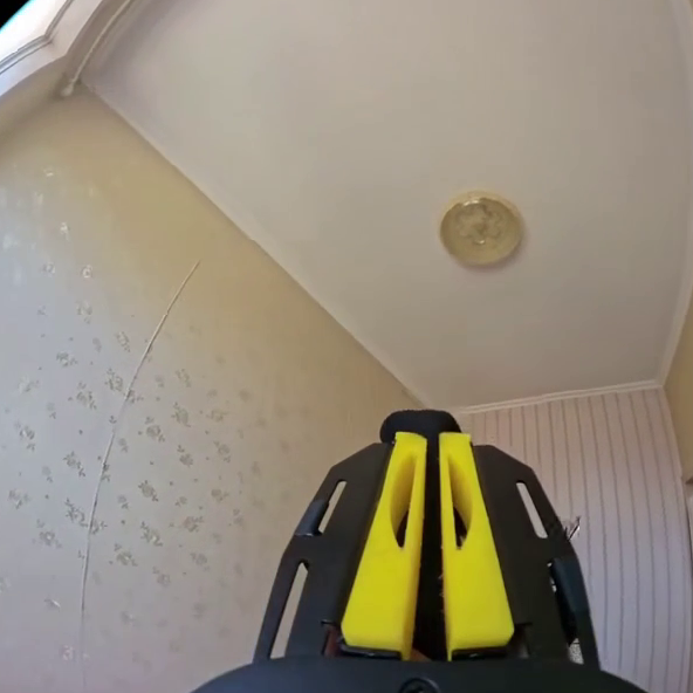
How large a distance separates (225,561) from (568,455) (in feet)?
8.567

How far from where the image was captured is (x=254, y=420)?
5.176ft

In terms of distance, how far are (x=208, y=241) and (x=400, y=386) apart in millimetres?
1739

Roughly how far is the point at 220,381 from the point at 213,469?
394 mm

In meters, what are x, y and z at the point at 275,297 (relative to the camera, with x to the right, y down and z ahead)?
(-0.393, -0.275, 1.871)

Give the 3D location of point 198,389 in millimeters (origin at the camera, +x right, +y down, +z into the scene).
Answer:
(-656, 153, 1413)

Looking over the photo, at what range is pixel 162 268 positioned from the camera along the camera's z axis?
1.414m

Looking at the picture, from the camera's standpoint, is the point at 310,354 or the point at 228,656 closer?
the point at 228,656

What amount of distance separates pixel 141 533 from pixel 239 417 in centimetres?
67.3

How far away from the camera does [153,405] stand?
1.244 m

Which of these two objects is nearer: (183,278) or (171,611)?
(171,611)

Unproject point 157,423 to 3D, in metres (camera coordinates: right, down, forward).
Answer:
(-0.777, 0.254, 1.234)

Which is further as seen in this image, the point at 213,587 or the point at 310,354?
the point at 310,354

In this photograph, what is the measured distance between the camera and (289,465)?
1655 millimetres

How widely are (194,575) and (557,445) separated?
2752 mm

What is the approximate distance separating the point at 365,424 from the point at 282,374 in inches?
28.65

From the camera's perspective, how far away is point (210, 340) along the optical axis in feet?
4.974

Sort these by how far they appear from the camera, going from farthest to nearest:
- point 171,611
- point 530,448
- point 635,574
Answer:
1. point 530,448
2. point 635,574
3. point 171,611

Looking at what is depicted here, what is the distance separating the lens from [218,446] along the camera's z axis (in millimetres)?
1401

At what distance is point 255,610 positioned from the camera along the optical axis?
1210mm

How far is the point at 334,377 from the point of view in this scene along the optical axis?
207.6cm

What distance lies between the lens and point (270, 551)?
140.0 centimetres

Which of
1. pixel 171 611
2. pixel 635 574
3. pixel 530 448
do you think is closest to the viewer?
pixel 171 611
